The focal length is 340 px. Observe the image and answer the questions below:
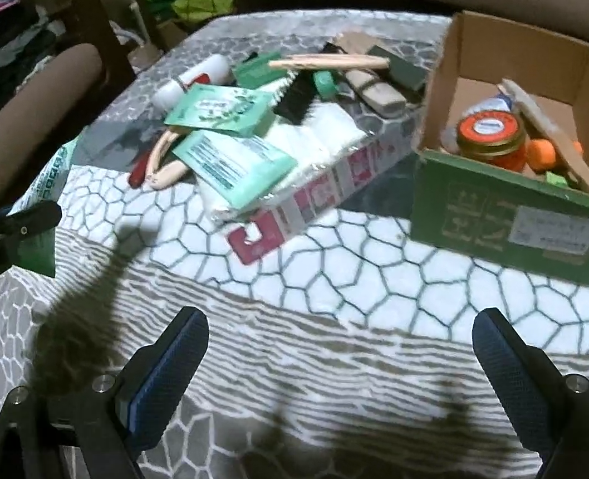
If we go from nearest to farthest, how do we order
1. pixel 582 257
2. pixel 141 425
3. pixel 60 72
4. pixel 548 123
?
pixel 141 425 < pixel 582 257 < pixel 548 123 < pixel 60 72

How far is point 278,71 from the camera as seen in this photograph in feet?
1.213

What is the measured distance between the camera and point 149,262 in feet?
0.953

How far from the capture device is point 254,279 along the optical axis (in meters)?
0.261

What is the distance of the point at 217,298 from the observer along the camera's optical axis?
0.258m

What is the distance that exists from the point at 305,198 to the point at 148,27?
1.389m

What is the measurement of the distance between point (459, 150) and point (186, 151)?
0.252m

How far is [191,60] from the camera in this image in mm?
508

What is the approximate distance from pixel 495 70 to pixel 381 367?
0.349 m

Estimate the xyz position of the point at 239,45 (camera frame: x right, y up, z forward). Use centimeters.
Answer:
(-10.0, 31.8, 50.3)

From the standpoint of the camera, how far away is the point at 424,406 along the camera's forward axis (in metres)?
0.185

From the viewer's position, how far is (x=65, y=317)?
0.908 feet

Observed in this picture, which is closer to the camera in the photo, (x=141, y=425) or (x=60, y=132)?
(x=141, y=425)

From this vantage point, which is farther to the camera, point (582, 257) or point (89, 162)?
point (89, 162)

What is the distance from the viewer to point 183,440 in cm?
20.2

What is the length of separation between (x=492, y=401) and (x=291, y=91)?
322 millimetres

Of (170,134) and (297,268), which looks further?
(170,134)

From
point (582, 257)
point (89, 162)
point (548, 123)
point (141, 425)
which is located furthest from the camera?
point (89, 162)

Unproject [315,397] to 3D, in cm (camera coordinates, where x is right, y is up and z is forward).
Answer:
(1.1, -10.1, 20.4)

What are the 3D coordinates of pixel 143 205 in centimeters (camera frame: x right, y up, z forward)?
(-15.8, 3.2, 33.2)

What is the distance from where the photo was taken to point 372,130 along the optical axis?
0.322 meters

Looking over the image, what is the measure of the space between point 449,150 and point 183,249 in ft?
0.824

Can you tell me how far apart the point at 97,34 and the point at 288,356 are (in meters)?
1.052
